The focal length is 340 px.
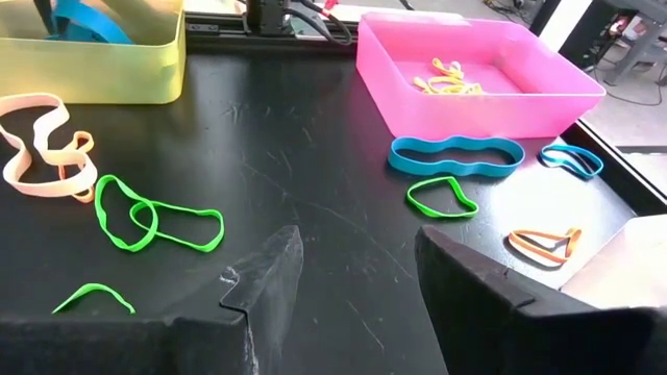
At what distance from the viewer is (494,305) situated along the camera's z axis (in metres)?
0.064

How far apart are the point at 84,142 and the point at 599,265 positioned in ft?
1.368

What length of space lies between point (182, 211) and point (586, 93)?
0.458 m

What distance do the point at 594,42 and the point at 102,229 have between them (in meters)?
3.356

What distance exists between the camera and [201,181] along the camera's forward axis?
288 mm

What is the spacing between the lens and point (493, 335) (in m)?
0.065

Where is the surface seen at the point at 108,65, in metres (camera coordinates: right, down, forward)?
(-0.201, -0.108, 0.303)

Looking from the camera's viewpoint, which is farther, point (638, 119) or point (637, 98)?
point (637, 98)

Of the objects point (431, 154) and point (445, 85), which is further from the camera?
point (445, 85)

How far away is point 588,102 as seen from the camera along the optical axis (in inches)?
14.89

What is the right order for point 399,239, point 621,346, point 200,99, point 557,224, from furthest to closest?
1. point 200,99
2. point 557,224
3. point 399,239
4. point 621,346

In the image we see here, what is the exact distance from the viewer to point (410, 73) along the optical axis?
471 mm

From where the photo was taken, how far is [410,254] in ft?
0.894

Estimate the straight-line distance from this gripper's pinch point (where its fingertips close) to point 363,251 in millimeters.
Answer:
162

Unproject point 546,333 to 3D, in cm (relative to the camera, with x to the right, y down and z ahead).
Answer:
(3.3, 2.3, 5.1)

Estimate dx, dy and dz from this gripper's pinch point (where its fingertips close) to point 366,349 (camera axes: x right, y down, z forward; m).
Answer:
(0.012, 0.087, 0.108)

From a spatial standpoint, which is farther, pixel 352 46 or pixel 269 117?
pixel 352 46

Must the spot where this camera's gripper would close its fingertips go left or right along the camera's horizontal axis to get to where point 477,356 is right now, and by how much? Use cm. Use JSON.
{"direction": "right", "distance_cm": 2.0}

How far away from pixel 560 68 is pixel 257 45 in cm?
39.1

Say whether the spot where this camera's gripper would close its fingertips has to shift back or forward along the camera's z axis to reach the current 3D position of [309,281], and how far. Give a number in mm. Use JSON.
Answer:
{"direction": "forward", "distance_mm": 133}

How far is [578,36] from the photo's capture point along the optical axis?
2591 millimetres

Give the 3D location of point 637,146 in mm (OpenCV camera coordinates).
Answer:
(1908, -240, 2090)

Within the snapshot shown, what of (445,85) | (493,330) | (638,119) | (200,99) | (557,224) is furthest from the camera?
(638,119)

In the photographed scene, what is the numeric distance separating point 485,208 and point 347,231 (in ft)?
0.462

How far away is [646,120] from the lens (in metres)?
2.351

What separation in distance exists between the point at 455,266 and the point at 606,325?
0.036 meters

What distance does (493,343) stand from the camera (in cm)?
6.5
